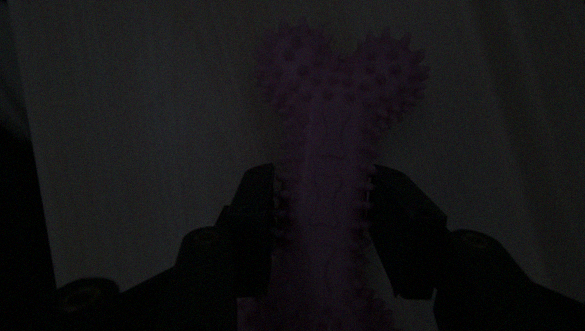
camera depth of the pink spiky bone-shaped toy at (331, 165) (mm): 78
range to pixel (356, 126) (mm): 80
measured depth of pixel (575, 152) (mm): 118
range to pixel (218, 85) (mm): 124
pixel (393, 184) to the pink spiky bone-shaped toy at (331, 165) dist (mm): 18
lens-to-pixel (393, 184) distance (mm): 81
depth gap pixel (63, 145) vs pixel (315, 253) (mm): 48
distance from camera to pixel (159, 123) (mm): 123
